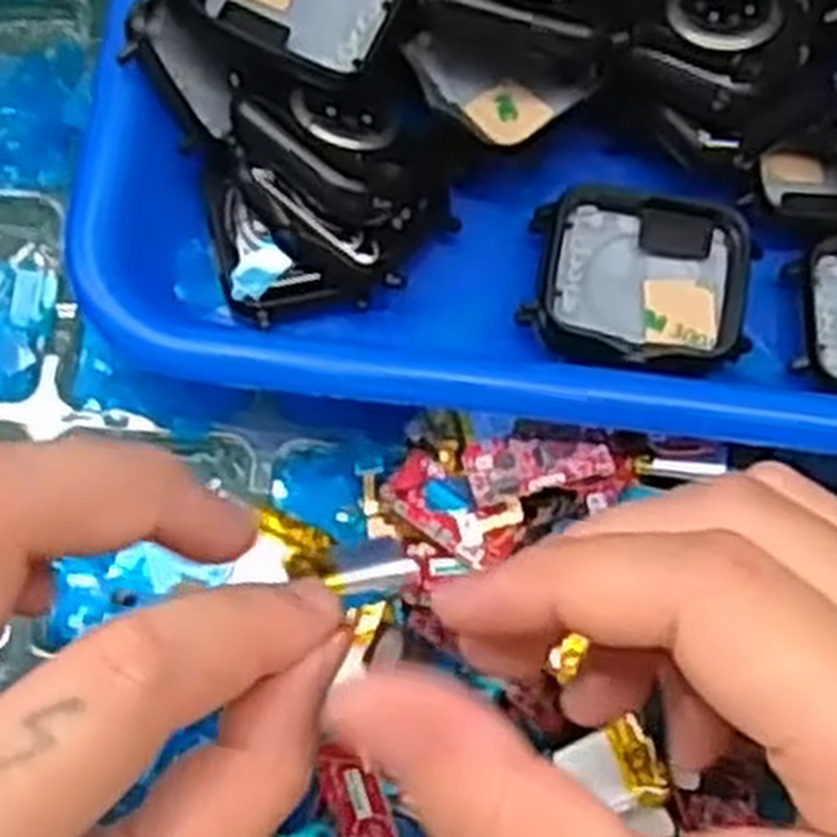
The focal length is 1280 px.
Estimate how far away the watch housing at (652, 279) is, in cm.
27.4
